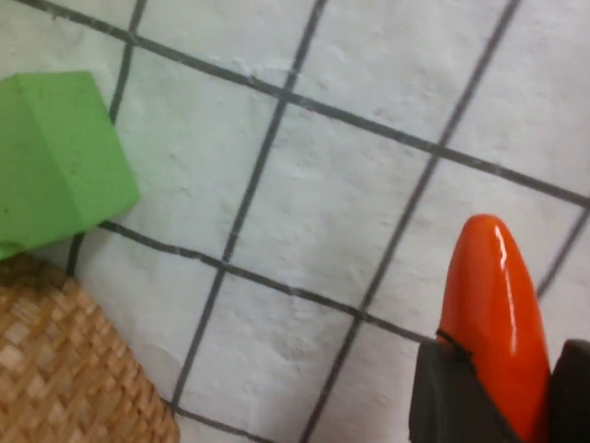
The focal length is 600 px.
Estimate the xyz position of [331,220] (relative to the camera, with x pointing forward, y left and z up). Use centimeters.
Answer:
(15.5, -0.9, 0.0)

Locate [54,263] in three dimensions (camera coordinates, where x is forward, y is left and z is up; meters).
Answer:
(0.163, 0.066, -0.011)

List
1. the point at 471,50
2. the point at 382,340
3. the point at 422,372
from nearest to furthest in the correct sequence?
the point at 422,372
the point at 471,50
the point at 382,340

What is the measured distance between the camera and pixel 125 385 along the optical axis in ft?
0.51

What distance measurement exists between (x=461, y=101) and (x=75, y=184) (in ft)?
0.29

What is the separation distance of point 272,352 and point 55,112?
8.6 centimetres

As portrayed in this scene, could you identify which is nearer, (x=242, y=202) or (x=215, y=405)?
(x=242, y=202)

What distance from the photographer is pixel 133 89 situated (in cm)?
14.8

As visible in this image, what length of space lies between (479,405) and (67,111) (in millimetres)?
100

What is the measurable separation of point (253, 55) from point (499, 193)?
0.224 ft

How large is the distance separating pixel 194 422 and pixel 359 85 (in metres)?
0.11

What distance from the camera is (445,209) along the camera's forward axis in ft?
0.50

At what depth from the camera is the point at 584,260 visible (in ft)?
0.50

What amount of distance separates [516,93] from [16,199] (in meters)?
0.11

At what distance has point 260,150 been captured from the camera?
0.15 meters

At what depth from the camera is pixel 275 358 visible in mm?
169

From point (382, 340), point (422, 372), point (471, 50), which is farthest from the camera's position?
point (382, 340)

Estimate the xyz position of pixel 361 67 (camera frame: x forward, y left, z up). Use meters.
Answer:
(0.142, -0.015, 0.036)

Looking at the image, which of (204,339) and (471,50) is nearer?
(471,50)

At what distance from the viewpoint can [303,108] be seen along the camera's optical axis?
146mm

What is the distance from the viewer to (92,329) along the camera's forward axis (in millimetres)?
155

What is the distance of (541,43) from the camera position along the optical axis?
138 millimetres
